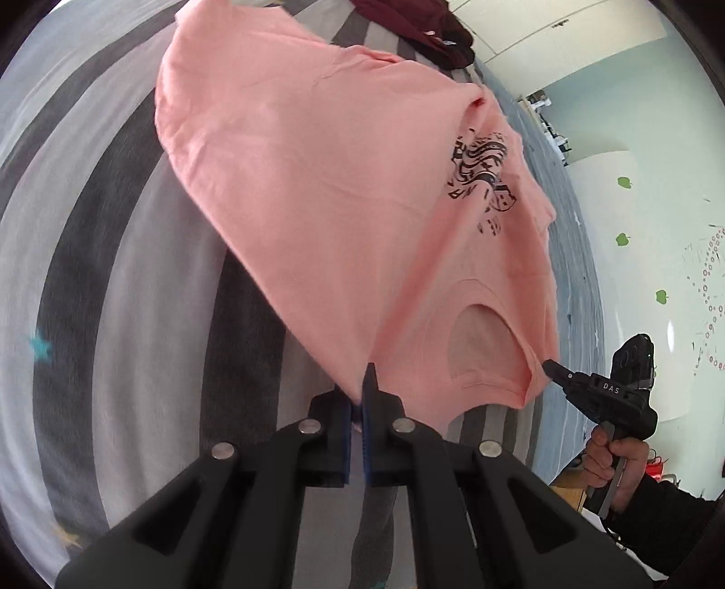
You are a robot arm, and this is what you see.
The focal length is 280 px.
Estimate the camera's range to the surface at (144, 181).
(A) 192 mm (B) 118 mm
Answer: B
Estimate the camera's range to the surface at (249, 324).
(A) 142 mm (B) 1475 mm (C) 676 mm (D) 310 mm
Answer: A
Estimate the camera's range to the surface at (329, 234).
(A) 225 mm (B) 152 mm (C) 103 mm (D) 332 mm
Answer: B
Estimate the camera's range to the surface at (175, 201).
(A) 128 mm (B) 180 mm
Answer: A
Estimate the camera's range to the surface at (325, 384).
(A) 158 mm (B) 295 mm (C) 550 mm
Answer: A
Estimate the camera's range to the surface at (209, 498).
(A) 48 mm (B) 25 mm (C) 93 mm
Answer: A
